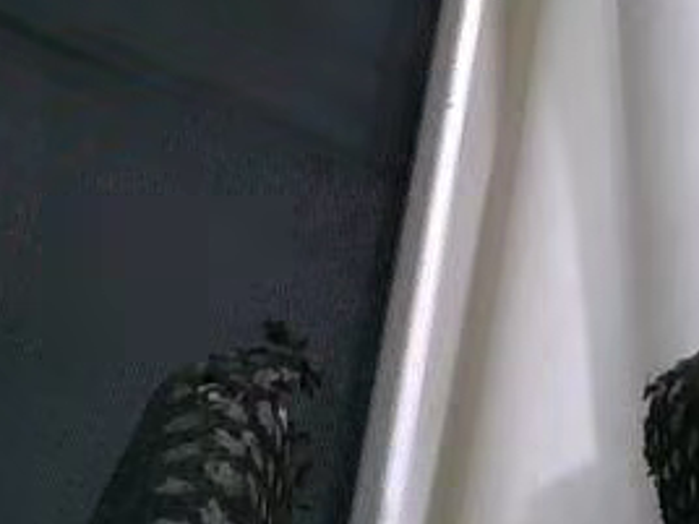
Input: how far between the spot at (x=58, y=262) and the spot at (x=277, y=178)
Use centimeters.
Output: 3.9 cm
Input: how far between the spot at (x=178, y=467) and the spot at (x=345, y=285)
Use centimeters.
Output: 10.0 cm
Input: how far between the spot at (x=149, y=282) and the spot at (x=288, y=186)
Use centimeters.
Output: 3.0 cm
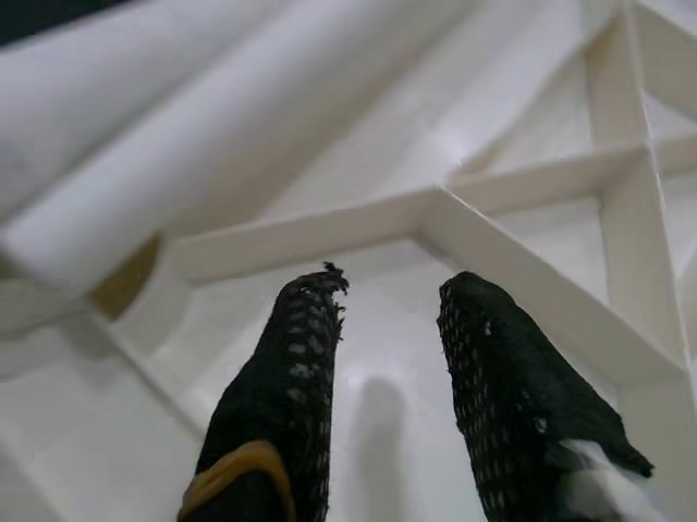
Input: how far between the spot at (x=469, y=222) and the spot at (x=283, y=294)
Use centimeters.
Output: 10.5 cm
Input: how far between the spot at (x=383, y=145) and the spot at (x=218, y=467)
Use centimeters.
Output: 16.8 cm
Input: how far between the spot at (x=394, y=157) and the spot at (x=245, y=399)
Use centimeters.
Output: 15.6 cm
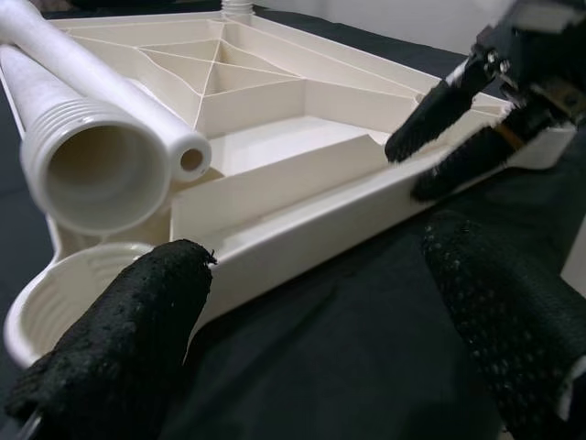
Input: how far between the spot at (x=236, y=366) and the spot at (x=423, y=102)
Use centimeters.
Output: 18.5 cm
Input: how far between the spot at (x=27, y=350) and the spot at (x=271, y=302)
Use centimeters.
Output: 9.9 cm
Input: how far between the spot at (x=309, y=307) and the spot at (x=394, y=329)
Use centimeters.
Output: 4.1 cm
